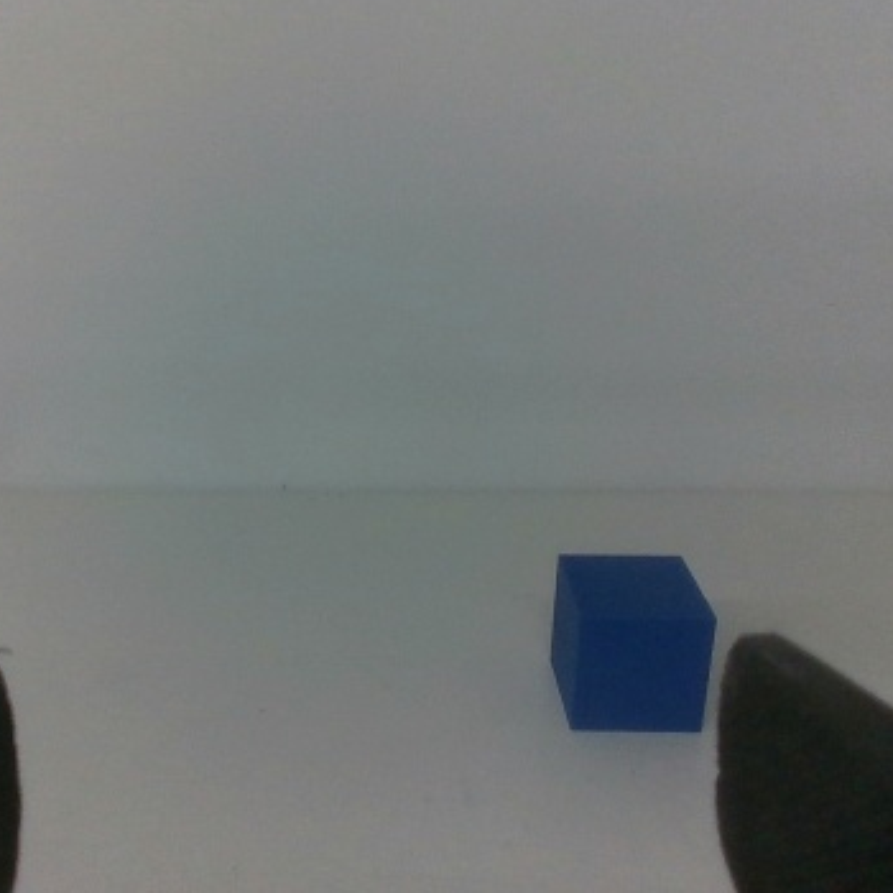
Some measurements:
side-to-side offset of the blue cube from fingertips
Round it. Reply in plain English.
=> Roughly 11 cm to the right.
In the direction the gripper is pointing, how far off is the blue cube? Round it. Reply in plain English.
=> It's 28 cm.
